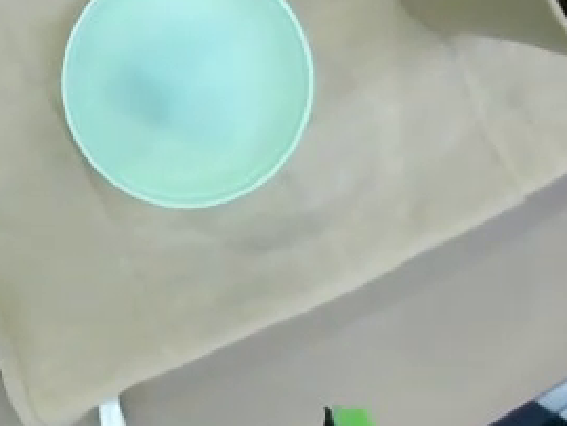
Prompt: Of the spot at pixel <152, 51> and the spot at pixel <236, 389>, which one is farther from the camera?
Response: The spot at pixel <236, 389>.

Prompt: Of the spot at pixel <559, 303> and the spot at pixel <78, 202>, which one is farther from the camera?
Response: The spot at pixel <559, 303>.

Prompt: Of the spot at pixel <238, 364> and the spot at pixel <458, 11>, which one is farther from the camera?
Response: The spot at pixel <238, 364>.

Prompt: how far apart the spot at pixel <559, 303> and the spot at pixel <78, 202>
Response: 32.2 cm.

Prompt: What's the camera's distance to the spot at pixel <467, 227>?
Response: 43.8 cm.

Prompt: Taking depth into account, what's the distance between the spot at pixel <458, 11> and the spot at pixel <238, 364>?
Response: 23.2 cm.

